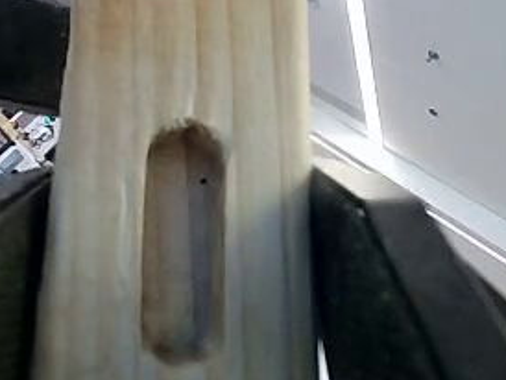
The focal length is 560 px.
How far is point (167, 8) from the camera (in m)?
0.09
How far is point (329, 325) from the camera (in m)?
0.08
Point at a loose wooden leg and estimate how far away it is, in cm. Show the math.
Position in the image: (192, 183)
Endpoints: (58, 166), (305, 166)
Size in the image = 305 - 58 = 247 px
Real size ≈ 3.7 cm
Depth = focal length · real size / size in the image = 560 · 3.7 / 247 = 8.4 cm
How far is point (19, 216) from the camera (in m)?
0.07
